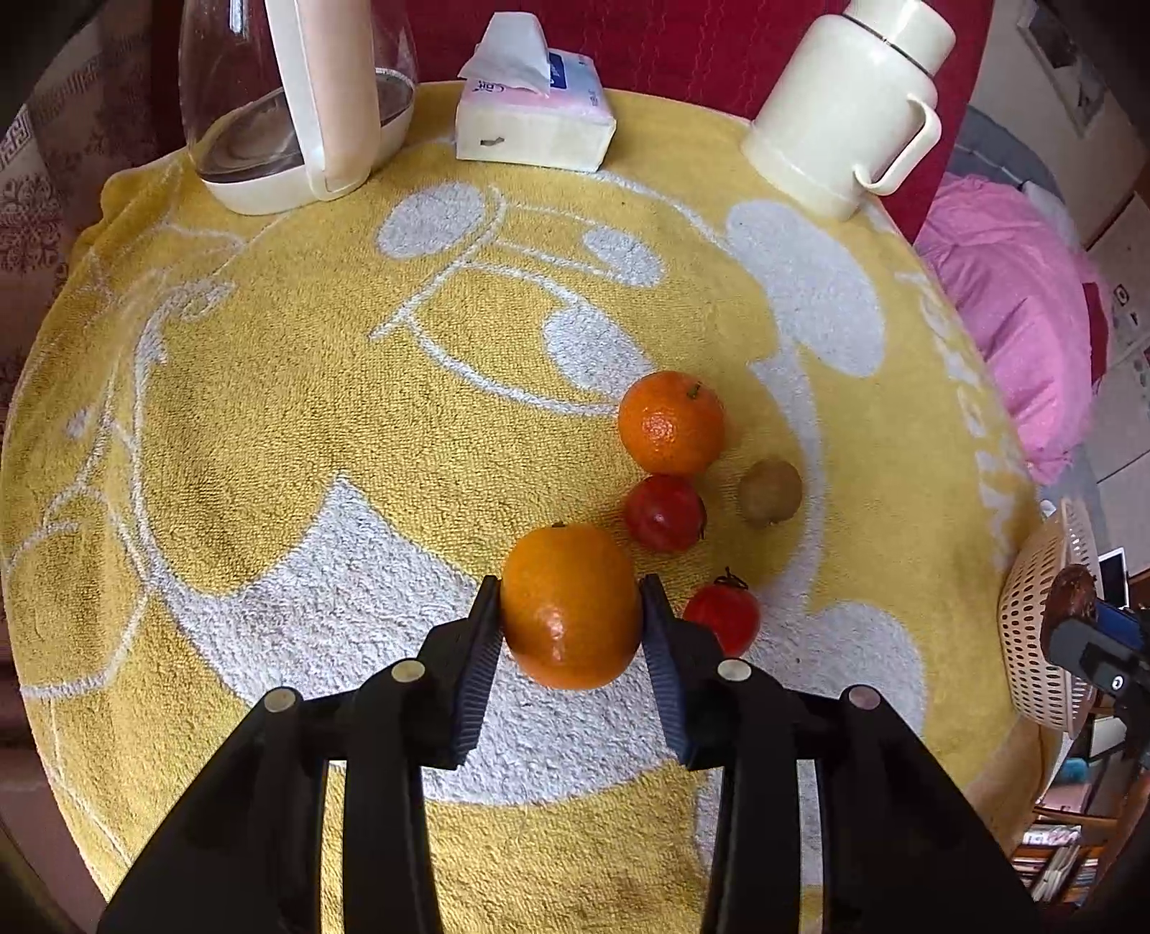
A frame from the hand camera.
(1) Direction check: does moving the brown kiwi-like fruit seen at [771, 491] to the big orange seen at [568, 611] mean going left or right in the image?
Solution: Left.
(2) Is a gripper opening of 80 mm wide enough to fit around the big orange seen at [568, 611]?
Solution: Yes.
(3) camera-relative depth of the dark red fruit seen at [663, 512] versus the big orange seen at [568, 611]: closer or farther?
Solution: Farther.
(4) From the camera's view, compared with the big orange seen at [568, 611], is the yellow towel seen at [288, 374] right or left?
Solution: Left.
